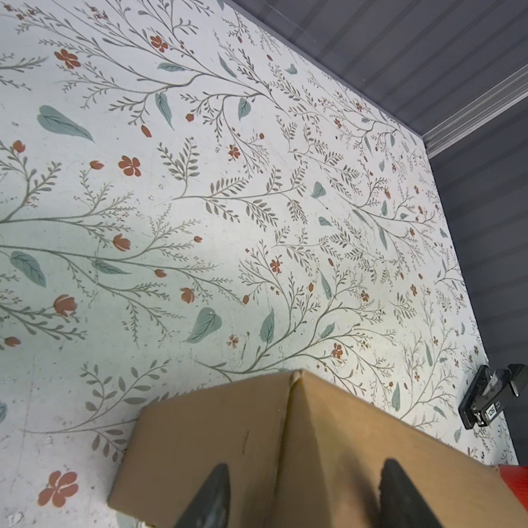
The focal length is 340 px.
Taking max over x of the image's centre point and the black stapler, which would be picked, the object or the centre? the object
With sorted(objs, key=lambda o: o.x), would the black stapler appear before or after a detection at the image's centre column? after
